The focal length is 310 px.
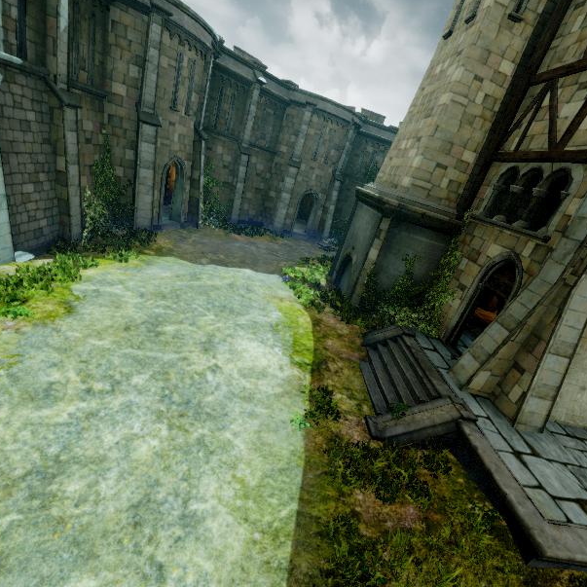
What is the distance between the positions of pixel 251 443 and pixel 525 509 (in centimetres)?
512

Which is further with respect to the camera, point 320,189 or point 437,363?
point 320,189

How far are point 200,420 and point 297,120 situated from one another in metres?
23.2

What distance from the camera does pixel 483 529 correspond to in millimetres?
5481

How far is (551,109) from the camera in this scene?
906cm

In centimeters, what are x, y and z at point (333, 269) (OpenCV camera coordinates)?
(223, -137, 1726)

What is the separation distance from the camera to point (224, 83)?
19269 mm

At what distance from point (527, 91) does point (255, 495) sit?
558 inches

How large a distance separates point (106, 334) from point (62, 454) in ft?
10.3

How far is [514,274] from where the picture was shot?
915cm

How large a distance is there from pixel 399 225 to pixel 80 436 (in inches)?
444

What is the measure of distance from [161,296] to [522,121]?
13.2 metres

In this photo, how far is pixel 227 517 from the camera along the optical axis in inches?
201

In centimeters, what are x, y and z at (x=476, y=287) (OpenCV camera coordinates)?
(612, -20, 1032)

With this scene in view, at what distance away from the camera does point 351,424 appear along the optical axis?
7.81 meters

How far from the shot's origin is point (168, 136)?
16181 mm

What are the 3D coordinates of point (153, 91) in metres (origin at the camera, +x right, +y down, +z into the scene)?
(-6.49, -9.37, 14.46)

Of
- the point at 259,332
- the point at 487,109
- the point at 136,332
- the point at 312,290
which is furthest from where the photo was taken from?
the point at 312,290

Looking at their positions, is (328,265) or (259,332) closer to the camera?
(259,332)

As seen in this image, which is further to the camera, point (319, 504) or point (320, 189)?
point (320, 189)

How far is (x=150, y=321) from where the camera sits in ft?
28.5

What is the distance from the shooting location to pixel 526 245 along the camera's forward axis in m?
8.79

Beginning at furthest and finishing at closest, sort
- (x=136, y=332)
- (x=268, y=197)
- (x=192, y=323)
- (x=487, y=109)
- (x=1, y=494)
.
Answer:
(x=268, y=197), (x=487, y=109), (x=192, y=323), (x=136, y=332), (x=1, y=494)
